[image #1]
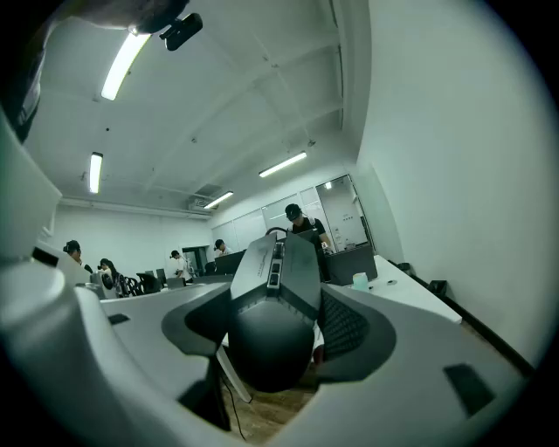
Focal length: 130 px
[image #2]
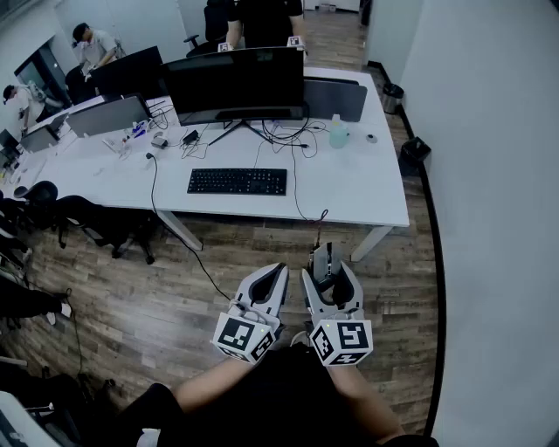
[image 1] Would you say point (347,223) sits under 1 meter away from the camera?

no

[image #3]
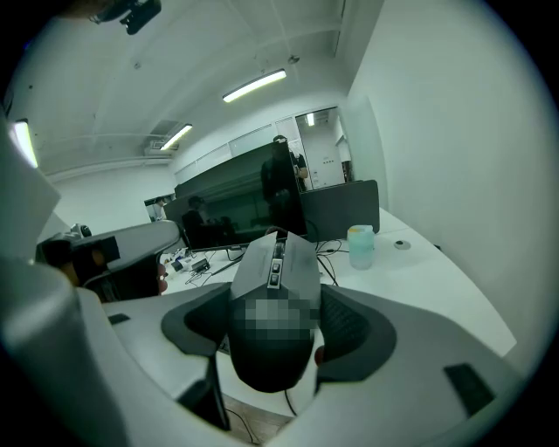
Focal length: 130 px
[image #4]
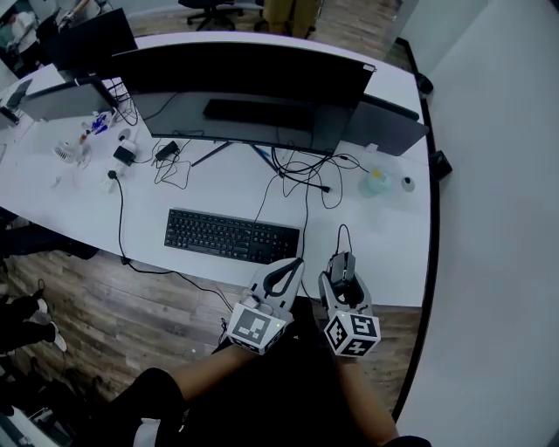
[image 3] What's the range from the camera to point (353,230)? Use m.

0.37 meters

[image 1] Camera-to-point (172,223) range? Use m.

3.77 meters

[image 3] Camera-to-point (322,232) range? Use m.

0.58 meters

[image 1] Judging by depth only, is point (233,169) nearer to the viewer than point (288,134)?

no

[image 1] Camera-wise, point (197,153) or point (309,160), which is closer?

point (197,153)

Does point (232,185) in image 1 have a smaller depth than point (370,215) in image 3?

no

